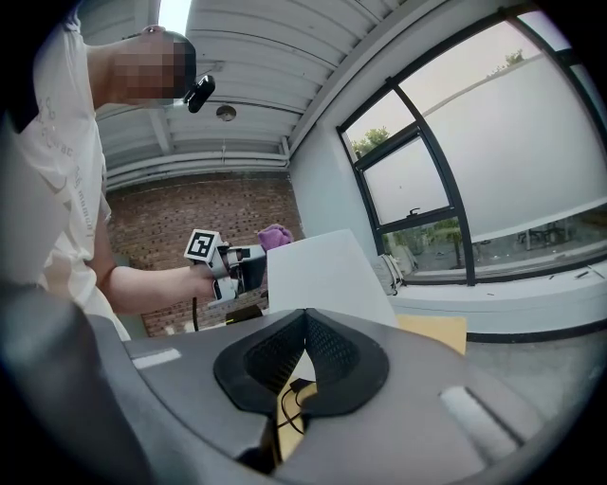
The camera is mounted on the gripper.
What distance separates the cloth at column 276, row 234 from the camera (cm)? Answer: 30.0 cm.
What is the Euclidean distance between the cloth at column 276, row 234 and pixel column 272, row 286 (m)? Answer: 0.124 m.
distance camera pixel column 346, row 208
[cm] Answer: 158.8 cm.
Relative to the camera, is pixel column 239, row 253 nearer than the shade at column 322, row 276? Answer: No.
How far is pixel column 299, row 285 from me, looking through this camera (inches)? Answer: 7.1 in.
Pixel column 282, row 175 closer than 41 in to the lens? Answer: No.
